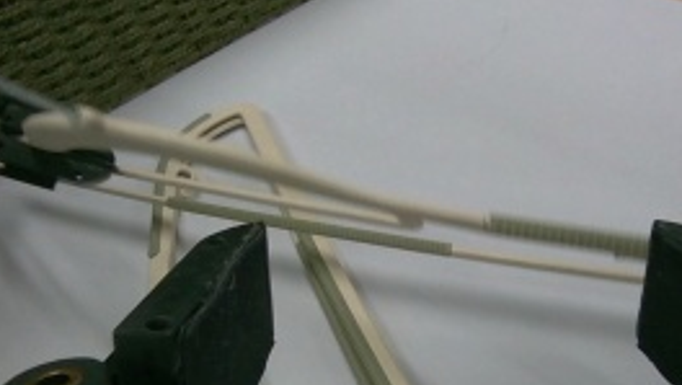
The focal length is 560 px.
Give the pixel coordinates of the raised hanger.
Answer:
(288, 176)

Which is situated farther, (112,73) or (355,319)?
(112,73)

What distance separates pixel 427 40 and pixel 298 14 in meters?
0.128

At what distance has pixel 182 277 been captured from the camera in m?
0.083

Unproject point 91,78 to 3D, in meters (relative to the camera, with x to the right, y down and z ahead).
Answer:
(-0.170, -0.078, 0.414)

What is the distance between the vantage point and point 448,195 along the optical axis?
0.297m

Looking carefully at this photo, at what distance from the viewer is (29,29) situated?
38.0cm

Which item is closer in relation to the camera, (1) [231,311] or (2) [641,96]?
(1) [231,311]

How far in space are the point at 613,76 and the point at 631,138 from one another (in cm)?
6.2

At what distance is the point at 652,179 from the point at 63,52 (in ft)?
1.221

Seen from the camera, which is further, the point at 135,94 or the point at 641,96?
the point at 135,94

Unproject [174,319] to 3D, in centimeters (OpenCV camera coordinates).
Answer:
(-2.0, 1.6, 7.1)

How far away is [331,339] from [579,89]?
0.721 feet

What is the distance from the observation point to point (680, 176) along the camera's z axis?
270mm

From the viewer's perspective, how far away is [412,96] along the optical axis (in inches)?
14.53

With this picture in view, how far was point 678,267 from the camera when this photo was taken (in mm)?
84

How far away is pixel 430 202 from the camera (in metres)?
0.294

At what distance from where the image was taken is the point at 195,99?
42.2 centimetres
